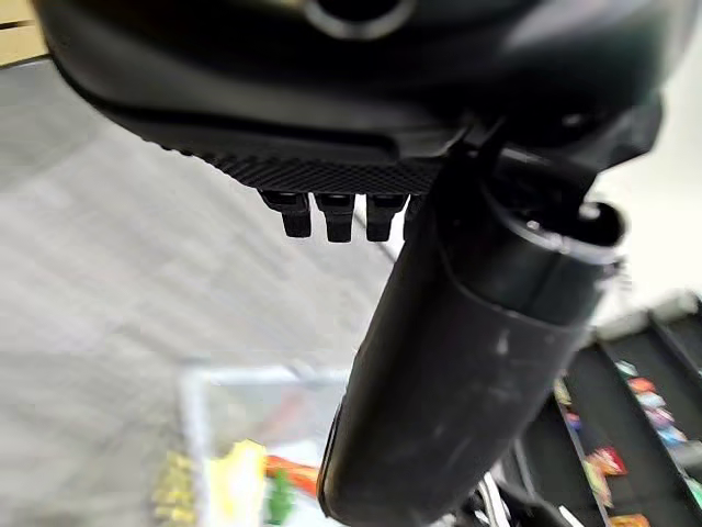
Question: Measured from the camera, is the surface at (117, 380) farther than the surface at (370, 422)? Return a boolean.
Answer: true

Question: Tell me how far it is between the surface at (416, 427) and the surface at (117, 380). Report lengths in inches.
Answer: 30.6

Question: Next: depth of the surface at (132, 380) minus depth of the surface at (428, 394). Report lengths in inches.
Answer: 23.7

Question: From where the camera stands, is the surface at (416, 427) or the surface at (574, 54) closer?
Answer: surface at (574, 54)

Question: Give an estimate of the distance between the surface at (132, 380) and the surface at (574, 54). Report lengths in inches.
Answer: 32.8

Question: Please report the distance between the lens and the surface at (439, 488). Report lengths in inches.
Answer: 3.2

Question: I'm wondering how far the surface at (428, 394) is from the surface at (370, 422). Report lengths in inches.
Answer: 0.7

